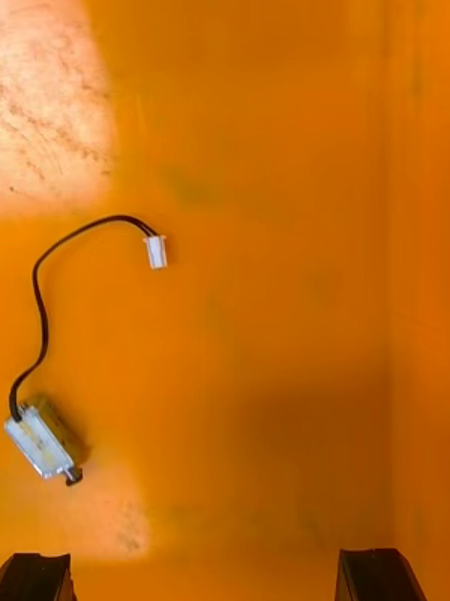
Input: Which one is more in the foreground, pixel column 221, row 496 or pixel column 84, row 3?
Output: Pixel column 84, row 3.
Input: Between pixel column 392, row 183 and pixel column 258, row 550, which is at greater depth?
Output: Pixel column 258, row 550.
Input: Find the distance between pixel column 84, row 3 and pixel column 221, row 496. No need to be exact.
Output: 0.14 meters.
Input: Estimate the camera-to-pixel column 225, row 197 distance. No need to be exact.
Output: 0.16 meters.
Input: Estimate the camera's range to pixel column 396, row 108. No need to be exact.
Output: 0.15 meters.
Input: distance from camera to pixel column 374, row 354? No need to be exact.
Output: 0.17 meters.
